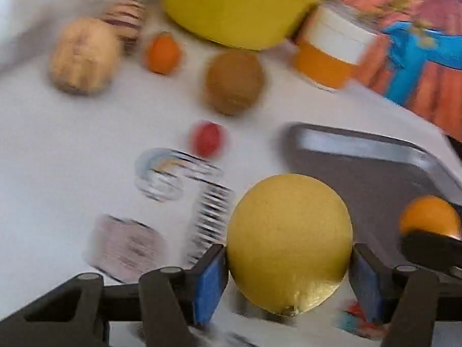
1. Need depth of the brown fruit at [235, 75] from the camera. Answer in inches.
11.1 inches.
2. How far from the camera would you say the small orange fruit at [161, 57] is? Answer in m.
0.298 metres.
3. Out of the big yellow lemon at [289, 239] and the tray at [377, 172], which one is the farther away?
The tray.
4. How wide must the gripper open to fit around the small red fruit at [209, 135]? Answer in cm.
2.1 centimetres.
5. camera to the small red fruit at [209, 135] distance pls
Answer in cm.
23.8 centimetres.
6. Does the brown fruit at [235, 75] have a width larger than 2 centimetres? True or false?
True.
